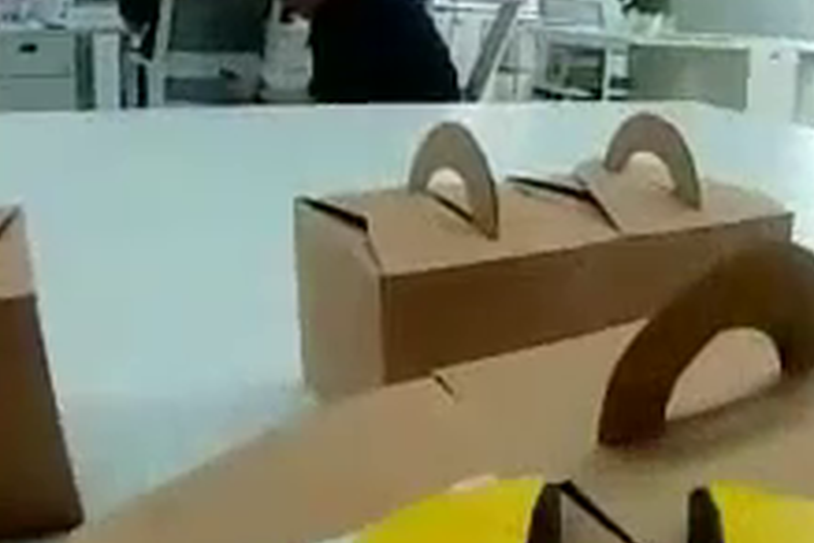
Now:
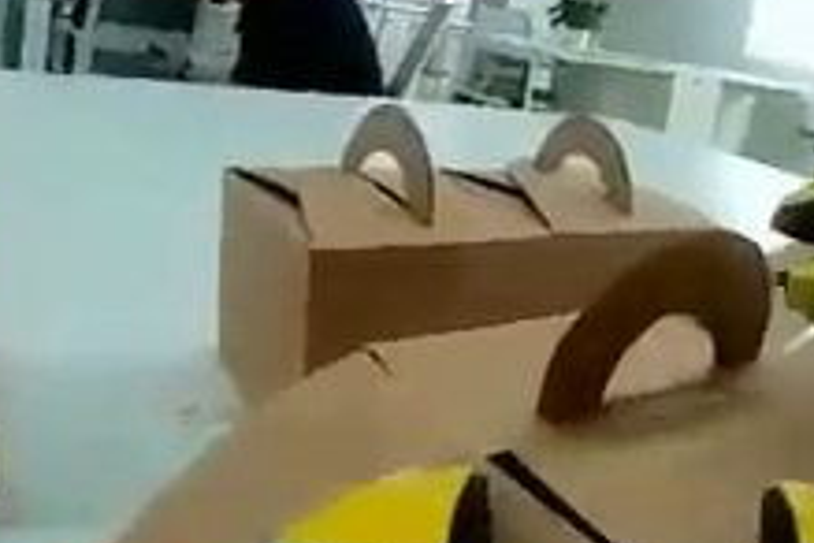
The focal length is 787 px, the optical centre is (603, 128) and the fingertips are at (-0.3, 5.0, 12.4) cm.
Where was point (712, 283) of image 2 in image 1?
[769, 294]
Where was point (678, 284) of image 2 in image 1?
[732, 299]
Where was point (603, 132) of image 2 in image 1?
[668, 126]
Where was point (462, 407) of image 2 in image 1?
[527, 430]
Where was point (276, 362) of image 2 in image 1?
[357, 385]
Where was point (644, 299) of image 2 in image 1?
[699, 317]
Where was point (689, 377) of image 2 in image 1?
[755, 388]
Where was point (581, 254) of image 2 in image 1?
[649, 258]
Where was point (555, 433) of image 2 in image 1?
[617, 456]
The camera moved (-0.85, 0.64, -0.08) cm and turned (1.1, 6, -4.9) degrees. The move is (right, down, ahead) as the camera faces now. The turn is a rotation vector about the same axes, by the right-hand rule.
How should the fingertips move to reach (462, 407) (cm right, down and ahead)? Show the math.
Match in image 1: (527, 430)
Lens distortion: noticeable, but triangulation still works here
Corrected for the turn = (527, 430) rotated by (-1.1, -6, 4.9) degrees = (415, 442)
Shift in x = 415 - 462 = -47 px
Pixels from centre = 415 - 603 = -188 px
Depth = (focal length * move right - pixels from centre * move ahead) / shift = (787 * (-0.85) - (-188) * (-0.08)) / (-47) = (-668.95 - 15.04) / (-47) = -683.99 / (-47) = 14.6 cm
Right of the camera ≈ -2.8 cm
Down from the camera ≈ 5.5 cm
From the fingertips = (right, down, depth) - fingertips = (-2.8, 5.5, 14.6) - (-0.3, 5.0, 12.4) = (-2.5, 0.5, 2.2) cm
Would the fingertips close on that exact spot? no
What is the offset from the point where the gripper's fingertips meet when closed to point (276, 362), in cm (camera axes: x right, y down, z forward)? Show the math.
Match in image 1: (357, 385)
Lens distortion: too large to triangulate
Depth ≈ 24.6 cm
Right of the camera ≈ -11.3 cm
Down from the camera ≈ 8.0 cm
From the fingertips = (right, down, depth) - fingertips = (-11.3, 8.0, 24.6) - (-0.3, 5.0, 12.4) = (-11.0, 3.0, 12.2) cm
Would the fingertips close on that exact spot? no
